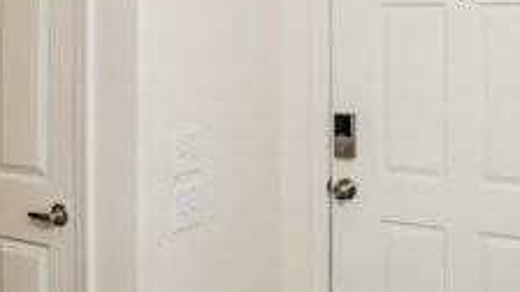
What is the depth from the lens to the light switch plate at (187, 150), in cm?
224.4
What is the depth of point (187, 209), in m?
2.246
